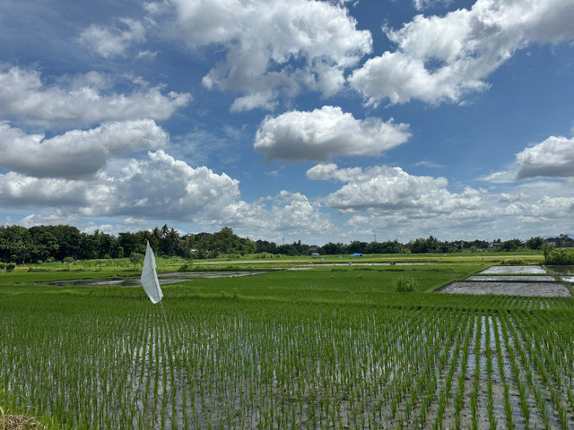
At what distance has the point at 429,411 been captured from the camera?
468 centimetres

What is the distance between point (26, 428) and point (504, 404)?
18.6 feet

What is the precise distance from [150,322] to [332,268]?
28.5 metres

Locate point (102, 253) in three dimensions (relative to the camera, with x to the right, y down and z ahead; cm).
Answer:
(-3197, 677, 6319)

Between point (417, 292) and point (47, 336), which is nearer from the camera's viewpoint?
point (47, 336)

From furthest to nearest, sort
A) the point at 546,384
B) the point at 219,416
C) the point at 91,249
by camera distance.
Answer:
the point at 91,249, the point at 546,384, the point at 219,416

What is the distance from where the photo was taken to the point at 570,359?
21.5 ft

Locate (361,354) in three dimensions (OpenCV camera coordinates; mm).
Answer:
(1466, 2731, 7133)

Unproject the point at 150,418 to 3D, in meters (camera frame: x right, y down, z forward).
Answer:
(-1.72, 2.57, 4.59)

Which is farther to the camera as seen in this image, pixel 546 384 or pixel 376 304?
pixel 376 304

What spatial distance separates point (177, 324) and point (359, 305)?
6.63 m

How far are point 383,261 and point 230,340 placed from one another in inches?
1946

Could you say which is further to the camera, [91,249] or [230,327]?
[91,249]

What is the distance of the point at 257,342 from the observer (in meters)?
8.27

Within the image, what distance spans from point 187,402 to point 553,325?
9326 millimetres

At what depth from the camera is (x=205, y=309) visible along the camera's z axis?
13094 millimetres

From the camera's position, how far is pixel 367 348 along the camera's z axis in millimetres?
7523

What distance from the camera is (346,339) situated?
8227 mm

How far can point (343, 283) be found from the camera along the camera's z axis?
2177cm

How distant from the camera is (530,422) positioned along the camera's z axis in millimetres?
4426

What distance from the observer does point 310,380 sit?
580cm

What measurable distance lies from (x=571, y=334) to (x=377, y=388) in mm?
6050

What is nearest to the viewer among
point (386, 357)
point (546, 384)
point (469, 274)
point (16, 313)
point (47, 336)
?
point (546, 384)
